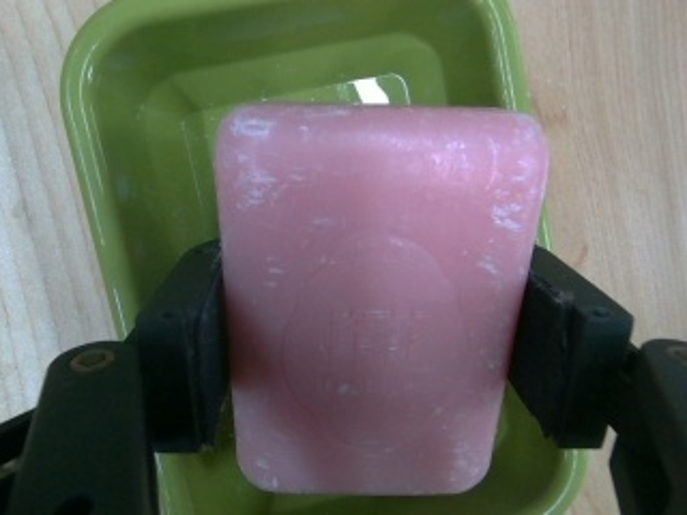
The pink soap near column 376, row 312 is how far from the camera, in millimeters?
68 mm
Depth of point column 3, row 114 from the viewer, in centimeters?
11.8 cm
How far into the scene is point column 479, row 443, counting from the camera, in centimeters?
7.7 cm
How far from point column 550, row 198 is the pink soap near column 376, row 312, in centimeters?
9.1 cm
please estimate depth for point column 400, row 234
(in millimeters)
64 mm
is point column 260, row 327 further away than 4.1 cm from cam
Yes
